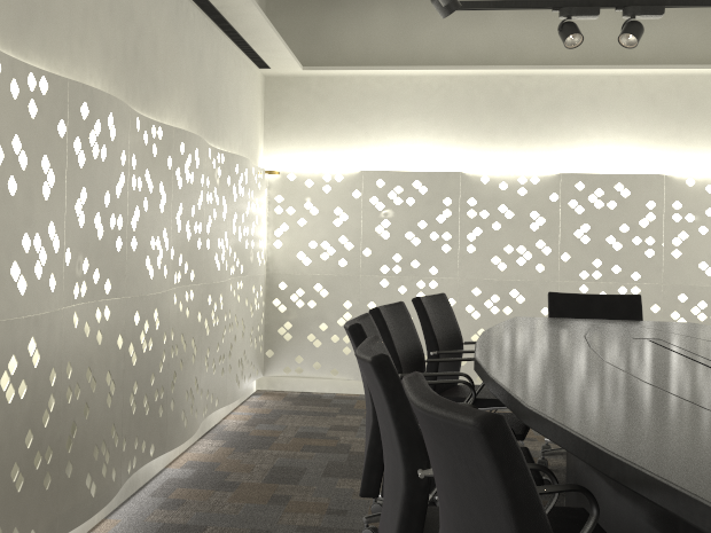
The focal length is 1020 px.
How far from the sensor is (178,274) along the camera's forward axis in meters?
4.21

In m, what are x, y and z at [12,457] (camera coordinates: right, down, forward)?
(-0.86, 0.48, 2.50)

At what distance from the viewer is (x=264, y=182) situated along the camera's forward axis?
20.6 ft

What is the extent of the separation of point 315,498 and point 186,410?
76 centimetres

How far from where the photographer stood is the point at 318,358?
6384mm

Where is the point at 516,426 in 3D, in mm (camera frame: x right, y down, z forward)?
(508, 509, 3312)

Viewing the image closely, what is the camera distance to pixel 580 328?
397 cm

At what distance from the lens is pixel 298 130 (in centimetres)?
649

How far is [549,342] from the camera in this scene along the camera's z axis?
11.0ft

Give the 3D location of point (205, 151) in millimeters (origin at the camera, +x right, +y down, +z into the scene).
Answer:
(-681, -522, 4580)

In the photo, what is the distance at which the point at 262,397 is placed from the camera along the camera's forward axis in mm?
6239

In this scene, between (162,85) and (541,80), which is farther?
(541,80)

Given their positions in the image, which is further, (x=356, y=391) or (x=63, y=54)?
(x=356, y=391)

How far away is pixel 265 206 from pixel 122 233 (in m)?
2.97

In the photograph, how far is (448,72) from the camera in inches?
248

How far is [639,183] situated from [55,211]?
428cm

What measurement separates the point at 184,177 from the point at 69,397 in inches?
52.9

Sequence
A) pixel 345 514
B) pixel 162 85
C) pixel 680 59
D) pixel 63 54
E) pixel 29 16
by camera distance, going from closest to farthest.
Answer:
pixel 29 16 → pixel 63 54 → pixel 345 514 → pixel 162 85 → pixel 680 59

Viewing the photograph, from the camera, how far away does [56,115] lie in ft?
8.99

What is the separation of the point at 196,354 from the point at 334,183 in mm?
2125

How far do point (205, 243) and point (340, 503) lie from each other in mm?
1438

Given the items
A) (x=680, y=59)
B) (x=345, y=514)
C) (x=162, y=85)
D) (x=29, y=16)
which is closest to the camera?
(x=29, y=16)
